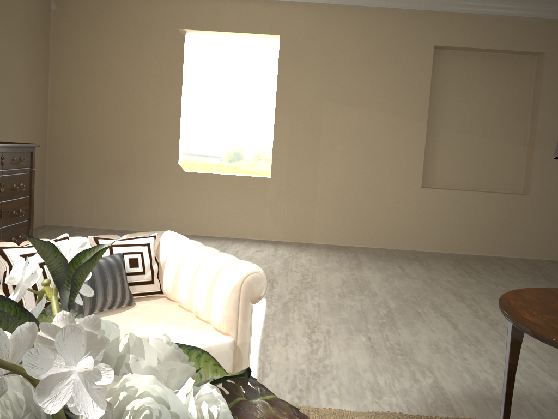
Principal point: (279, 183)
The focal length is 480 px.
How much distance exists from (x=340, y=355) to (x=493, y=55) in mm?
3650

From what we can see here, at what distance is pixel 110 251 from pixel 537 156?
4216 millimetres

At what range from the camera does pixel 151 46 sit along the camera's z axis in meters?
4.55

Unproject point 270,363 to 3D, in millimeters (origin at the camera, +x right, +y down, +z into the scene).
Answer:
(-36, 762, 2051)

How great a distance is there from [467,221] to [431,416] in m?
3.23

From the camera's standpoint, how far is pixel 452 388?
1.93 meters

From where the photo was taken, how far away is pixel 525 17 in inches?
175

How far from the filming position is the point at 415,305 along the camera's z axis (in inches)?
117

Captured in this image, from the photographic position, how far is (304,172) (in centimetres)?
461

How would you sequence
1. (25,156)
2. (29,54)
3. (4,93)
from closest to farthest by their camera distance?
(25,156) → (4,93) → (29,54)

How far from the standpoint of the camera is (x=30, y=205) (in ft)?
11.7

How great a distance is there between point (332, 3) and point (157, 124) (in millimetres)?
1988

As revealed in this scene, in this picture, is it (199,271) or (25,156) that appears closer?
(199,271)

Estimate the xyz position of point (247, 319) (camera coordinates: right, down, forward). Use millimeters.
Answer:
(-97, 414, 1468)

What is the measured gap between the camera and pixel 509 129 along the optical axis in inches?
185

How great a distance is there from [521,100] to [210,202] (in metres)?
3.17

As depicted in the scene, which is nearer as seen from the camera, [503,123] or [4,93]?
[4,93]

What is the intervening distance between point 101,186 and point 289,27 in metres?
2.35

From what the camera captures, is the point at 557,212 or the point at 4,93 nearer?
the point at 4,93

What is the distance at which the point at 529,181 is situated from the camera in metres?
4.62

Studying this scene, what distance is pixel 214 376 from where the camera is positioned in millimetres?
684

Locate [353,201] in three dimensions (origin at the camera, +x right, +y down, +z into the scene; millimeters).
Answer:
(714, 167, 4630)

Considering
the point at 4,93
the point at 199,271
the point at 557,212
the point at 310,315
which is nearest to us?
the point at 199,271
